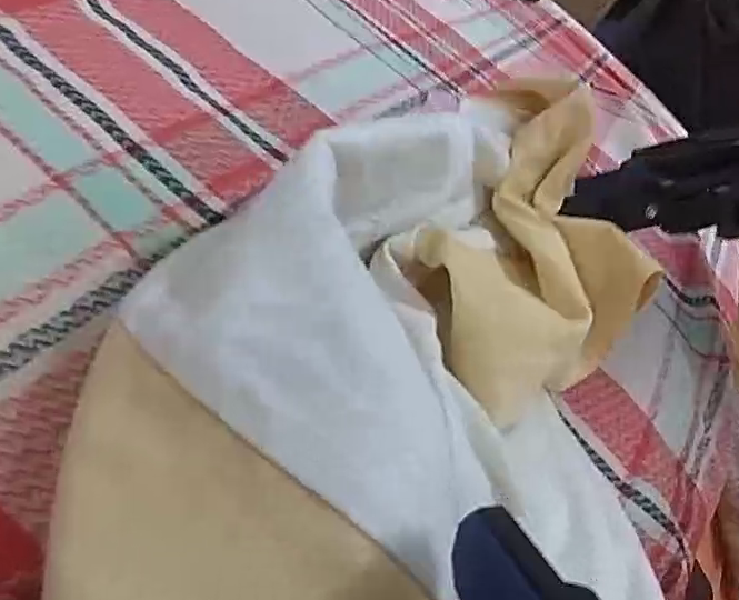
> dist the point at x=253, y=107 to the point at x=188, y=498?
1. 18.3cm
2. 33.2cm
1. 18.3cm
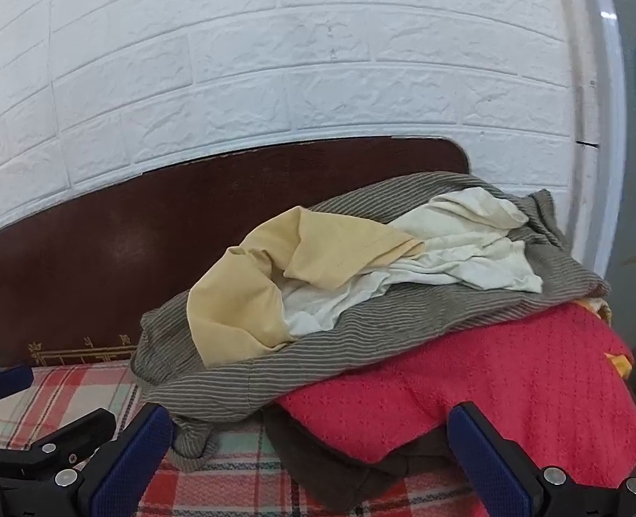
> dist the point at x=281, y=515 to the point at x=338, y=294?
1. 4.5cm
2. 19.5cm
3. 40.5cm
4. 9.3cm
2. 19.5cm
